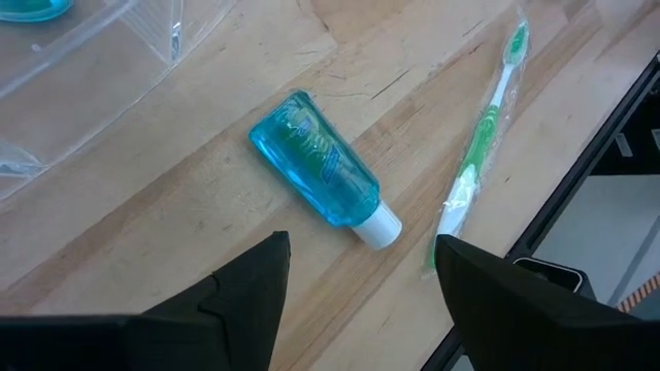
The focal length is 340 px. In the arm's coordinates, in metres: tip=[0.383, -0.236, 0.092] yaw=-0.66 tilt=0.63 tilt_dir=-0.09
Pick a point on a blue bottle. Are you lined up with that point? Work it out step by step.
Blue bottle: pixel (322, 171)
Spot straight below the gripper: (280, 223)
Gap right in the image ≈ 0.013 m
Gap up in the image ≈ 0.026 m
Image right, in the arm's axes = (cos(yaw), sin(yaw)) = (cos(-0.66), sin(-0.66)) = (0.790, -0.613)
Image up, in the arm's axes = (-sin(yaw), cos(yaw)) = (0.613, 0.790)
Move = gap right × image right + gap up × image up = 0.013 × (0.790, -0.613) + 0.026 × (0.613, 0.790) = (0.026, 0.013) m
Goal = tip + move = (0.383, -0.236) + (0.026, 0.013) = (0.409, -0.223) m
Distance to move = √(0.026² + 0.013²) = 0.029 m
Lined up (within 0.02 m)? 0.029 ≥ 0.02, so no
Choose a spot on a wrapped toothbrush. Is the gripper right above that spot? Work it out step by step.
Wrapped toothbrush: pixel (476, 166)
Spot straight below the gripper: (280, 223)
Gap right in the image ≈ 0.126 m
Gap up in the image ≈ 0.030 m
Image right, in the arm's axes = (cos(yaw), sin(yaw)) = (cos(-0.66), sin(-0.66)) = (0.790, -0.613)
Image up, in the arm's axes = (-sin(yaw), cos(yaw)) = (0.613, 0.790)
Move = gap right × image right + gap up × image up = 0.126 × (0.790, -0.613) + 0.030 × (0.613, 0.790) = (0.118, -0.054) m
Goal = tip + move = (0.383, -0.236) + (0.118, -0.054) = (0.501, -0.290) m
Distance to move = √(0.118² + (-0.054)²) = 0.130 m
Lined up (within 0.02 m)? 0.130 ≥ 0.02, so no
